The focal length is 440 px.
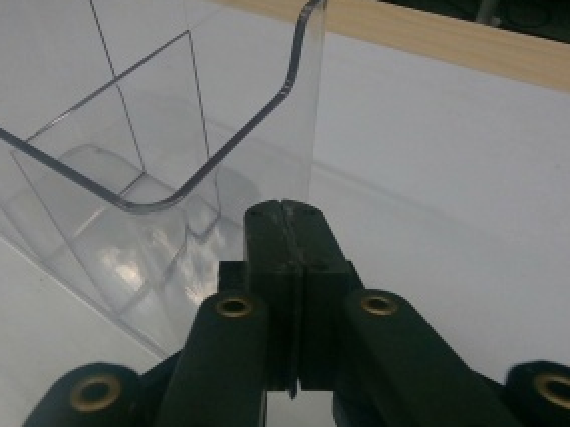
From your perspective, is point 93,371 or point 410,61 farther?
point 410,61

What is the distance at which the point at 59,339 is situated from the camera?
5.70 inches

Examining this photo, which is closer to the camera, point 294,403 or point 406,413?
point 406,413

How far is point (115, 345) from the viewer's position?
0.144 m

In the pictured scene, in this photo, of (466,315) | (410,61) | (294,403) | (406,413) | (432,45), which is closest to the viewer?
(406,413)

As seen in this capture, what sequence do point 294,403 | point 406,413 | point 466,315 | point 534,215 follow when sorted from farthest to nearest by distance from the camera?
point 534,215, point 466,315, point 294,403, point 406,413

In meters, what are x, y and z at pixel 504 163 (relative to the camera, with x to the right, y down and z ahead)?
(0.095, -0.022, 0.201)

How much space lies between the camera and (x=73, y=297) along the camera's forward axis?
15.5cm

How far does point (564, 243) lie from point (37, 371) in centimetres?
19.6

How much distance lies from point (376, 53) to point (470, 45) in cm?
8.3

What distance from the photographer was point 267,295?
0.257 feet

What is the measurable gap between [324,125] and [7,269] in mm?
155

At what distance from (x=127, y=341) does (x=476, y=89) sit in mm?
207

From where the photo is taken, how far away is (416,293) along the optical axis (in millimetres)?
160

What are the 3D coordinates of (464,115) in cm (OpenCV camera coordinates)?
(8.7, -4.8, 22.2)

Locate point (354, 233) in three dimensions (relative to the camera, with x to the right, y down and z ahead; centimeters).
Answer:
(2.7, 0.8, 17.6)

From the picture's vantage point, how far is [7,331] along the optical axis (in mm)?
146

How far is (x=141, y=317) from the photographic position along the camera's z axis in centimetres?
12.9

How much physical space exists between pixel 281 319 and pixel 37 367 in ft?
0.349

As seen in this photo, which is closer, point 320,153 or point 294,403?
point 294,403

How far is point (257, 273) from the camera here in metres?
0.077

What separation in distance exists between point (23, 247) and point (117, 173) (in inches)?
1.98

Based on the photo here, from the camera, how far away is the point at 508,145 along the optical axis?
0.685 ft
